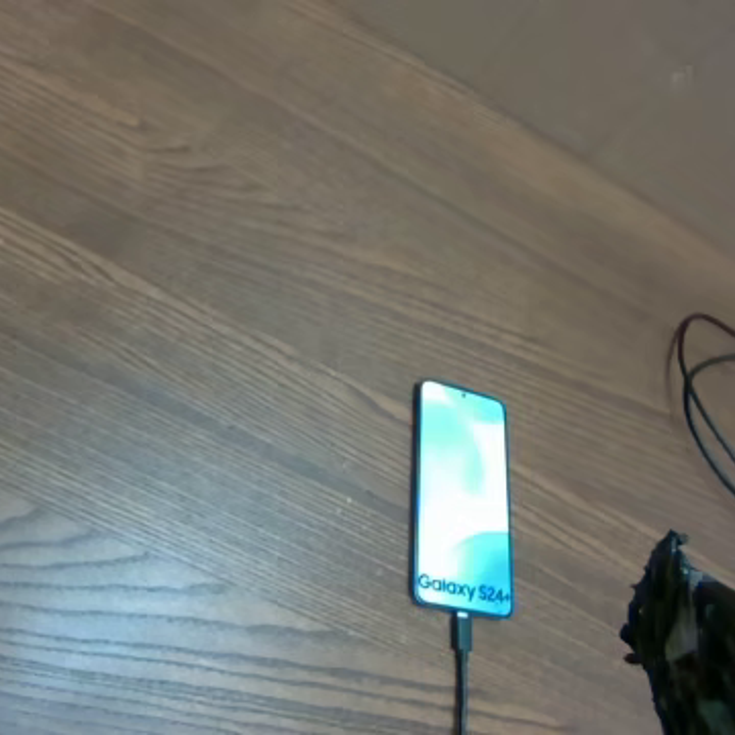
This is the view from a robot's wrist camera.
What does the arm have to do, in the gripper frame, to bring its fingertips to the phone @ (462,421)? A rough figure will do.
Right 13 cm / down 17 cm / forward 34 cm.
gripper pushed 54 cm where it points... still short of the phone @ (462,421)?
No.
